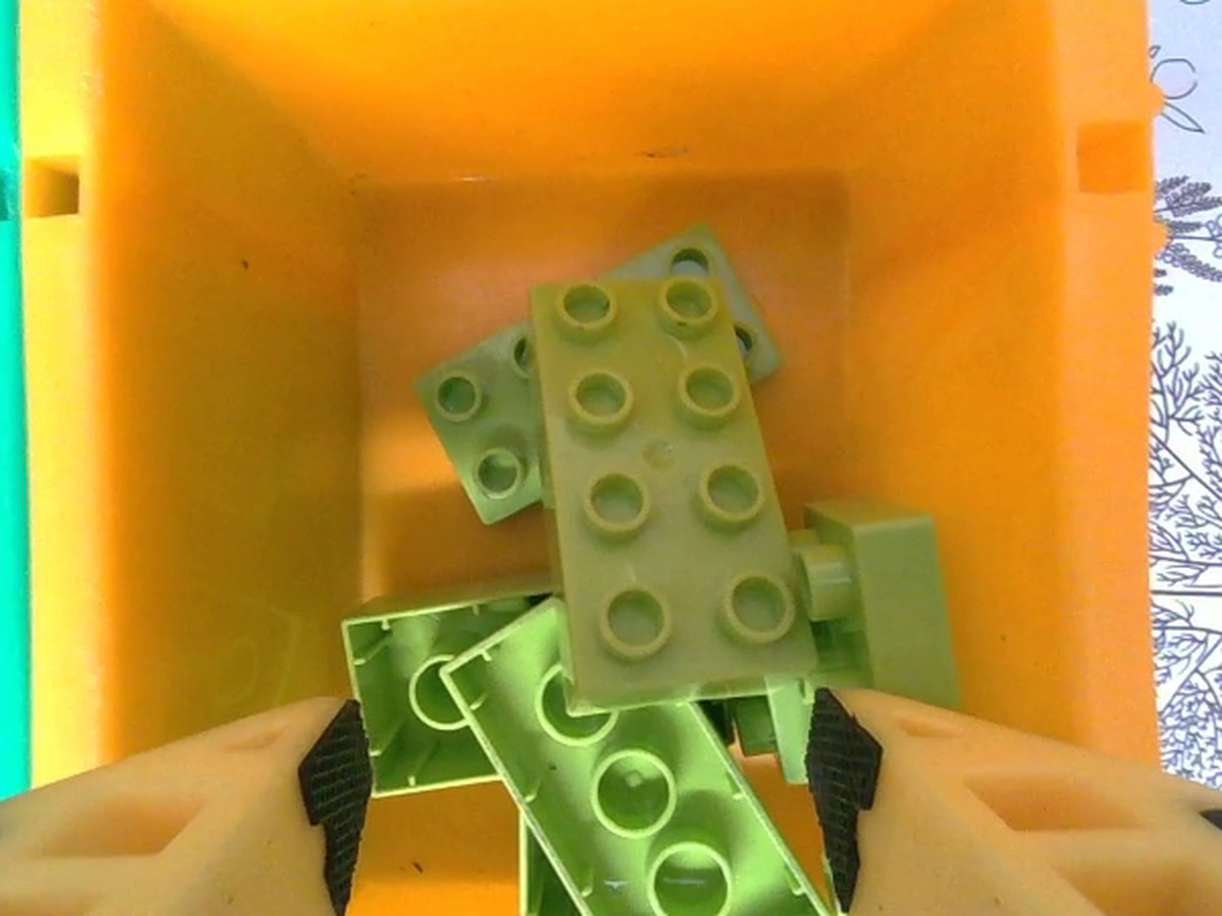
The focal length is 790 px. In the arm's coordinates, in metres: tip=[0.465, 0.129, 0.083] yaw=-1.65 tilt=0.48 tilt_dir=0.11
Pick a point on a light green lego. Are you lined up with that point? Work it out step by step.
Light green lego: pixel (643, 813)
Spot straight below the gripper: (593, 715)
Error right in the image ≈ 0.006 m
Error up in the image ≈ -0.023 m
Image right, in the arm's axes = (cos(yaw), sin(yaw)) = (cos(-1.65), sin(-1.65)) = (-0.079, -0.997)
Image up, in the arm's axes = (-sin(yaw), cos(yaw)) = (0.997, -0.079)
Move = error right × image right + error up × image up = 0.006 × (-0.079, -0.997) + (-0.023) × (0.997, -0.079) = (-0.023, -0.004) m
New position = tip + move = (0.465, 0.129) + (-0.023, -0.004) = (0.442, 0.125) m
Length of the move = √((-0.023)² + (-0.004)²) = 0.023 m
Lined up (within 0.02 m)? 0.023 ≥ 0.02, so no
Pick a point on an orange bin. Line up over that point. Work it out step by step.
Orange bin: pixel (315, 161)
Spot straight below the gripper: (593, 715)
Error right in the image ≈ -0.049 m
Error up in the image ≈ 0.084 m
Image right, in the arm's axes = (cos(yaw), sin(yaw)) = (cos(-1.65), sin(-1.65)) = (-0.079, -0.997)
Image up, in the arm's axes = (-sin(yaw), cos(yaw)) = (0.997, -0.079)
Move = error right × image right + error up × image up = -0.049 × (-0.079, -0.997) + 0.084 × (0.997, -0.079) = (0.088, 0.042) m
New position = tip + move = (0.465, 0.129) + (0.088, 0.042) = (0.553, 0.171) m
Length of the move = √(0.088² + 0.042²) = 0.098 m
Lined up before moving (within 0.02 m)? 0.098 ≥ 0.02, so no
